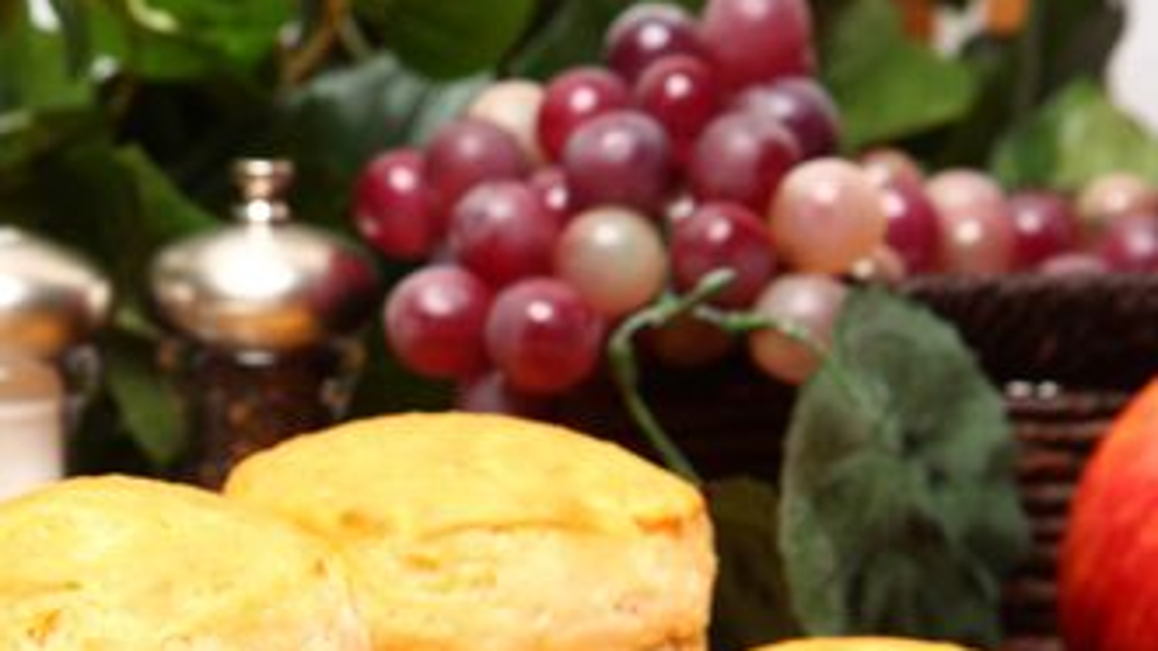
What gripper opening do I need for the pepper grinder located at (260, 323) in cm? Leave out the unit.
3.9
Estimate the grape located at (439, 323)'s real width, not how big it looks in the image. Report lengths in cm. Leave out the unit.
2.1
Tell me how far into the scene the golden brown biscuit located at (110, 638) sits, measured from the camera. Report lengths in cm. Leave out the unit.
66.7
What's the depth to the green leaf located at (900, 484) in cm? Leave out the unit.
85.8
